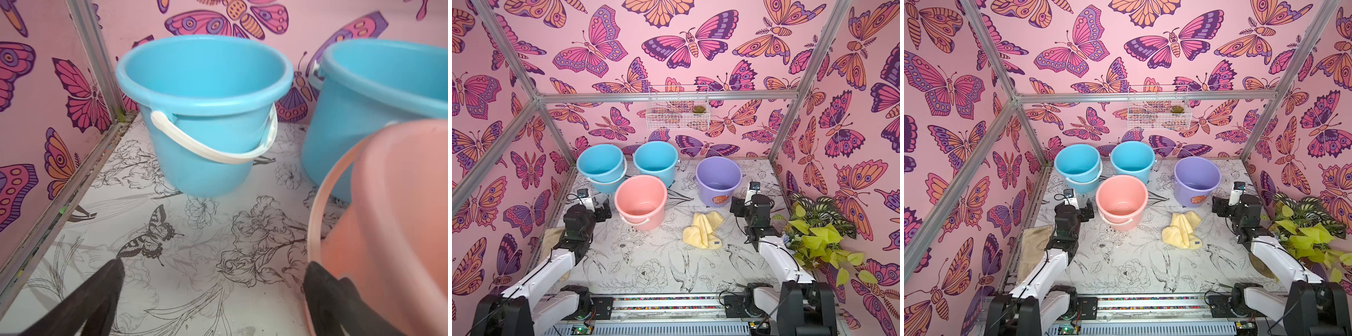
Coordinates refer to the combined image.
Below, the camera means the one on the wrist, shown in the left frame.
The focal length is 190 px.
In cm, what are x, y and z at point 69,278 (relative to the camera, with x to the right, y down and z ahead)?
(-19.4, 13.0, 22.8)

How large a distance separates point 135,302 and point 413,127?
31.0 cm

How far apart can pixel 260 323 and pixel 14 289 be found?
0.296 metres

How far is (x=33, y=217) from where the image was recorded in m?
0.309

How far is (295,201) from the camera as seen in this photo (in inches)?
12.91

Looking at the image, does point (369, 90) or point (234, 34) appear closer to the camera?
point (369, 90)

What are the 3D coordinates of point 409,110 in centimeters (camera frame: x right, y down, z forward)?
(16.8, -4.9, 18.0)

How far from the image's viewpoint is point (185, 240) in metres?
0.271

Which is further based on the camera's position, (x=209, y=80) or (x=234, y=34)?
(x=234, y=34)

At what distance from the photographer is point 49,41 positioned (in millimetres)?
323

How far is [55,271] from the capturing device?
232mm

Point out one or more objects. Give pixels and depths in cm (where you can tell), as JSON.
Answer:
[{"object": "pink bucket", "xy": [419, 218]}, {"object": "corner blue bucket", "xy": [203, 117], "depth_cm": 18.2}]

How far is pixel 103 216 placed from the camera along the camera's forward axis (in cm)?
28.5

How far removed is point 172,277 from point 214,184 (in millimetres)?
127

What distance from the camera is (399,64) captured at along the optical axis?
0.301m

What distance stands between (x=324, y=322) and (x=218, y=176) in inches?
8.23

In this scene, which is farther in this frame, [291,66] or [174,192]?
[174,192]

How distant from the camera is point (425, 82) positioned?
0.294 metres
